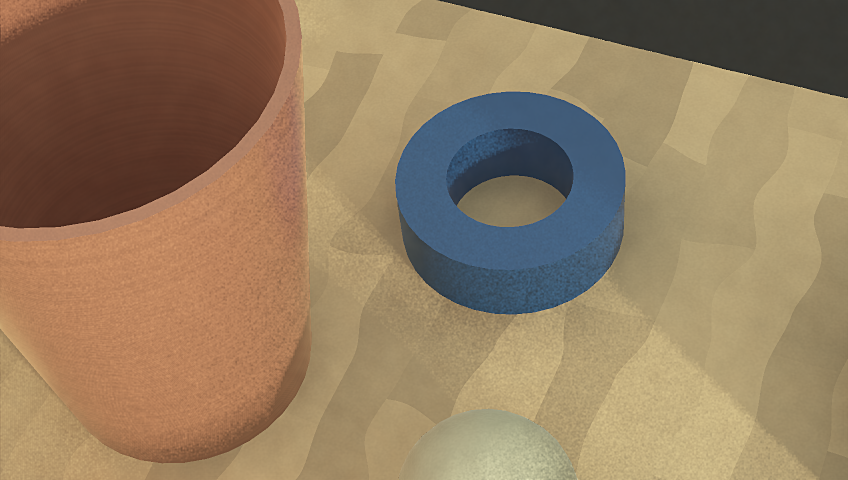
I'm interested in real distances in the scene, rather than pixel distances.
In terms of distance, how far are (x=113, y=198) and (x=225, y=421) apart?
6.6cm

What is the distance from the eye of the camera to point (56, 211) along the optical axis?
0.36 m

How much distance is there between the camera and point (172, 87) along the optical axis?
35.4cm

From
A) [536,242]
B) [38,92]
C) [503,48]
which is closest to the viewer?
[38,92]

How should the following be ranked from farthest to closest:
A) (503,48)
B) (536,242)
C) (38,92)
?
(503,48) → (536,242) → (38,92)

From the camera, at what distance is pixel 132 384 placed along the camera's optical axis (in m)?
0.32

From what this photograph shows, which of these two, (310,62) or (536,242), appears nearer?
(536,242)

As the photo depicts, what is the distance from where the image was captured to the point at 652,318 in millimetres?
375

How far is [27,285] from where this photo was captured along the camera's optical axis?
0.29m

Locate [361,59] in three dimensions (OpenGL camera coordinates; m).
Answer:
(-0.018, 0.052, -0.437)

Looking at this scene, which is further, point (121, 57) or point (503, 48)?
point (503, 48)

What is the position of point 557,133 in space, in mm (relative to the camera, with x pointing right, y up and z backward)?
(34, 27, -389)

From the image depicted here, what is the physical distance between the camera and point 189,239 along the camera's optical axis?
0.28m

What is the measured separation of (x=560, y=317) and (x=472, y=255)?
0.03 m

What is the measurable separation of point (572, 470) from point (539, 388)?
46mm

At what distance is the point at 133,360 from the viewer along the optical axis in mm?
313

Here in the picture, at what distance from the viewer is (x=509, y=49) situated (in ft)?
1.43

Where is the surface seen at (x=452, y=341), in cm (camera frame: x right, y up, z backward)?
(0.7, -2.5, -37.6)

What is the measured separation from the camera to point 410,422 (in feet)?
1.19

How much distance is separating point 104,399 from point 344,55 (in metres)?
0.15

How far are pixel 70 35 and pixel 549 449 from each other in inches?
5.52

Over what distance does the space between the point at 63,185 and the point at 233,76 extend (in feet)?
0.17

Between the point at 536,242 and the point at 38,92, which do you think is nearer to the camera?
the point at 38,92
